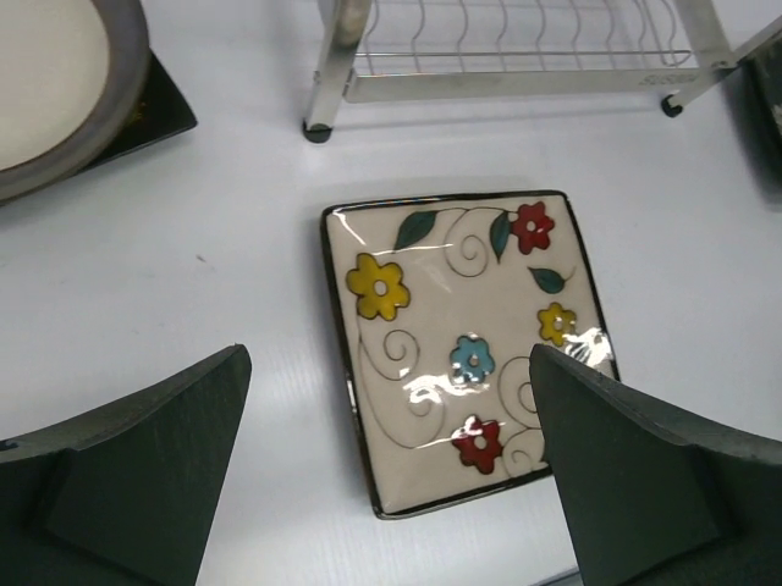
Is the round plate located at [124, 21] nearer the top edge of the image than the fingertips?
Yes.
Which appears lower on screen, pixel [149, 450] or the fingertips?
Pixel [149, 450] is lower in the shot.
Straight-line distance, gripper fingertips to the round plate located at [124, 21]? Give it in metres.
It's 0.30 m.
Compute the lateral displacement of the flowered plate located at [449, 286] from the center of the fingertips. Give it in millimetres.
Probably 42 mm right.
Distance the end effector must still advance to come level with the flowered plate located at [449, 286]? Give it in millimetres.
Approximately 151 mm.
